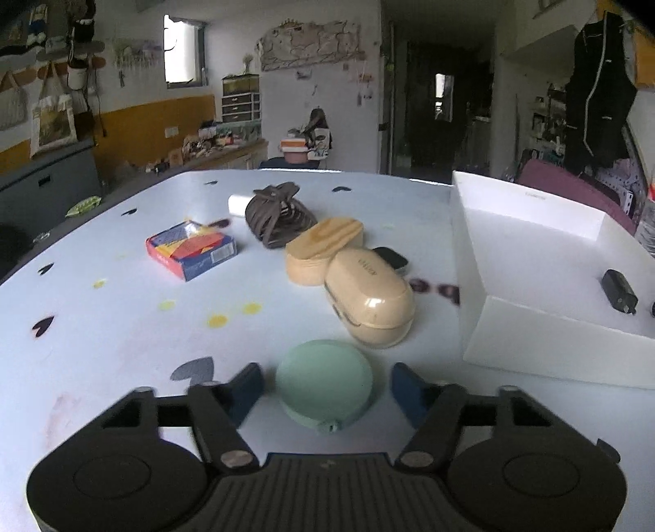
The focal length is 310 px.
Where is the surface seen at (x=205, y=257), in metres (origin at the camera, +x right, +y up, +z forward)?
(-0.107, 0.037, 0.254)

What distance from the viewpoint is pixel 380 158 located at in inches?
101.57

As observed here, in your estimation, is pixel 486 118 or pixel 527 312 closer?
pixel 527 312

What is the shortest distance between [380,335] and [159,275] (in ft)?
0.688

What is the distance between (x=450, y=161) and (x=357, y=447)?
4515 millimetres

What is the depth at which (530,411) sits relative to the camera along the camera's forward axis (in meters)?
0.074

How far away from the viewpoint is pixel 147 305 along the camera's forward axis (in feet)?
0.724

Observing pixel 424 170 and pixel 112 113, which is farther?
pixel 424 170

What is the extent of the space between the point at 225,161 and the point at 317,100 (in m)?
1.024

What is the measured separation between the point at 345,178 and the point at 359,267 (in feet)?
1.204

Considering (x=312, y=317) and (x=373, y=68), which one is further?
(x=373, y=68)

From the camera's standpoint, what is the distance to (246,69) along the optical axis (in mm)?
2233

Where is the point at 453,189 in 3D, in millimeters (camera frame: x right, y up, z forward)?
(162, 139, 349)

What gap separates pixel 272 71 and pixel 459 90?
2598 mm

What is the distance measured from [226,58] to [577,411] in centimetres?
341.5

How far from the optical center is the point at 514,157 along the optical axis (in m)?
1.997

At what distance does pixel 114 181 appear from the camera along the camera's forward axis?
1696 millimetres

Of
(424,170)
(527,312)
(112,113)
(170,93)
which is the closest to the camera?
(527,312)

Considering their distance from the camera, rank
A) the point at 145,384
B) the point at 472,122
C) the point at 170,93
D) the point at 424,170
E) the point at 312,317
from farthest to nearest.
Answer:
the point at 424,170 → the point at 472,122 → the point at 170,93 → the point at 312,317 → the point at 145,384

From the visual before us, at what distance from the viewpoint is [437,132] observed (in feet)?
11.841

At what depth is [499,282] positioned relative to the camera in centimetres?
23.9

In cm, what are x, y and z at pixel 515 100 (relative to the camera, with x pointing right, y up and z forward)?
(154.6, 162.2, 174.0)

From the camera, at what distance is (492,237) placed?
316 millimetres
